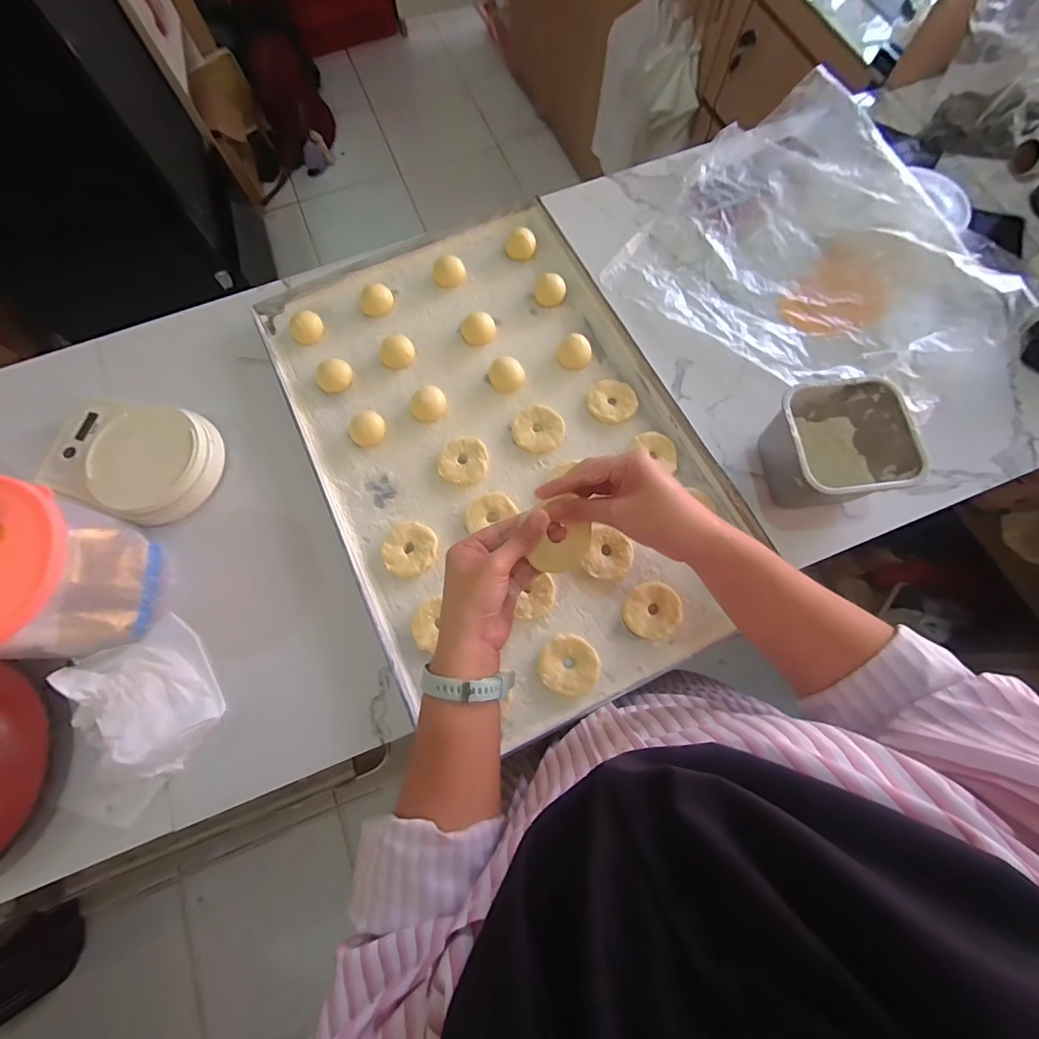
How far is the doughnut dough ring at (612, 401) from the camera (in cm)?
55.2
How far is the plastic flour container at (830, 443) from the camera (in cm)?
48.8
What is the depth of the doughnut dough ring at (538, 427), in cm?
54.6
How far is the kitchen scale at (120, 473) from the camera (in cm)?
52.6
